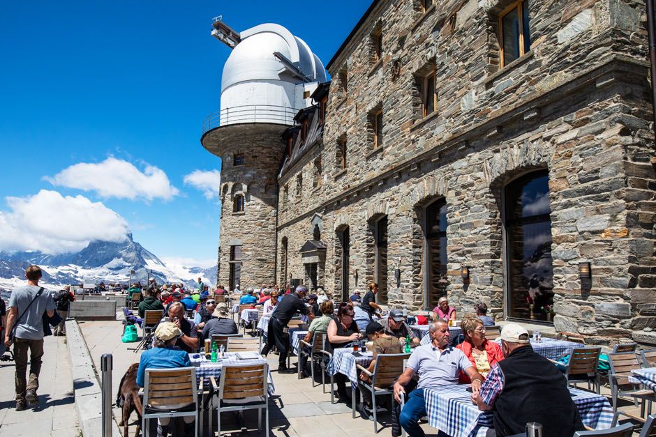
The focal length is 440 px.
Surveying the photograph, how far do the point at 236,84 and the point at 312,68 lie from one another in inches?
230

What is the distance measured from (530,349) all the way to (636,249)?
5.04 metres

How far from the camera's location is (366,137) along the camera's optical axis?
15.5m

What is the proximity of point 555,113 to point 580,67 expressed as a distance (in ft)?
2.63

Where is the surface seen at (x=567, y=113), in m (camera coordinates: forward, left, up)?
(8.07, -4.13, 1.81)

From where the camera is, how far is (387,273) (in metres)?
13.8

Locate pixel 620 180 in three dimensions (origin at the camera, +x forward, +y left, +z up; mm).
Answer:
(7162, -4488, 575)

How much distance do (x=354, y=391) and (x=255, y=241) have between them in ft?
72.1

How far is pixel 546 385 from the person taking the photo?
3019 mm

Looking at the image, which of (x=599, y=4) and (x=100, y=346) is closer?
(x=599, y=4)

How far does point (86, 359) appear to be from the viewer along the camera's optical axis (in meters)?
7.48

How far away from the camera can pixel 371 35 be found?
1597 centimetres

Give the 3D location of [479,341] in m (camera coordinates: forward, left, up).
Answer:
(4.62, -1.56, -1.29)

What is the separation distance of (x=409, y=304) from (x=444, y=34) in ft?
23.1

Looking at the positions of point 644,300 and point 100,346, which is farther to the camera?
point 100,346

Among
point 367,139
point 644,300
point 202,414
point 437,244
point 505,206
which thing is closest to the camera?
point 202,414

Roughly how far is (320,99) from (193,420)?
17.5m

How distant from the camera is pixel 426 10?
13199mm

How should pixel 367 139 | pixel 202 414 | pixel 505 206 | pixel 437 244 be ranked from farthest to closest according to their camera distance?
pixel 367 139 → pixel 437 244 → pixel 505 206 → pixel 202 414

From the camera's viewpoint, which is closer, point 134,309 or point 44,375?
point 44,375

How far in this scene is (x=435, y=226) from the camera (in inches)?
473

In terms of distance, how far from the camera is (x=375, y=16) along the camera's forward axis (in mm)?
15725

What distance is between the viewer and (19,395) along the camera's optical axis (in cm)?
553
